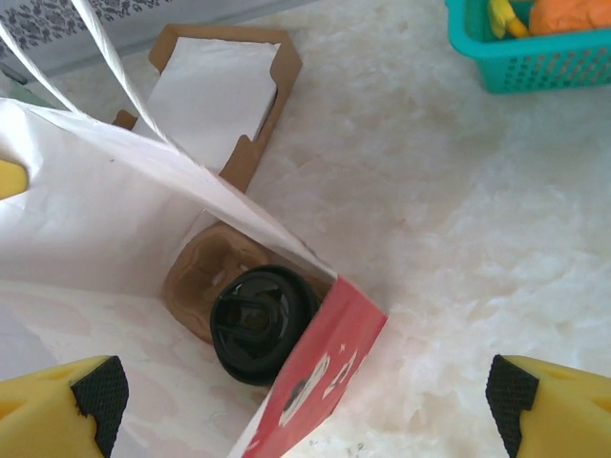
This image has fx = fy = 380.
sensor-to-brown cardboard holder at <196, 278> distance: 0.393 m
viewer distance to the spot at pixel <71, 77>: 0.685 m
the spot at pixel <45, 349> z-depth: 0.210 m
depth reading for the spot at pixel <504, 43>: 0.298 m
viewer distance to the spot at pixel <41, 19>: 0.632 m
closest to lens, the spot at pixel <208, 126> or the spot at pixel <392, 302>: The spot at pixel <392, 302>
